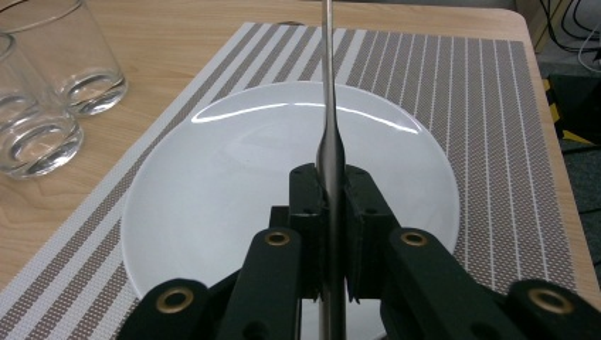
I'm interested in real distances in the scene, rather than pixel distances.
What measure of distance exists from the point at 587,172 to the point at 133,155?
1.160 meters

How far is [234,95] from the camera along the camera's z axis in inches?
9.85

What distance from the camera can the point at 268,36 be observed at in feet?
1.149

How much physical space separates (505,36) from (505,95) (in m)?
0.101

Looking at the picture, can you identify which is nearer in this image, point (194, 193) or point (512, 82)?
point (194, 193)

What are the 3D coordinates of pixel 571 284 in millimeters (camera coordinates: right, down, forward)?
(139, 58, 156)

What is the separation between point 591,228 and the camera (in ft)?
2.558

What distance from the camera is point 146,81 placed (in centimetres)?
31.4

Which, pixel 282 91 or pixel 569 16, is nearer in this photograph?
pixel 282 91

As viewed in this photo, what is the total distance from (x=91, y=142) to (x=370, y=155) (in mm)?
232

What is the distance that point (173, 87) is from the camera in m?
0.302

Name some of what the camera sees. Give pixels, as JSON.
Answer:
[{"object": "slim silver metal utensil", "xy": [326, 85]}]

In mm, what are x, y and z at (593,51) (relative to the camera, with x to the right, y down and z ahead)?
(1172, -471, 1224)

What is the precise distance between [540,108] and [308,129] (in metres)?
0.182

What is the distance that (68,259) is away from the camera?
7.49 inches

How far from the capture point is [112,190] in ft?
0.733

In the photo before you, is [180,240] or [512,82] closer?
[180,240]

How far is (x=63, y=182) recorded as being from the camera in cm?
23.4
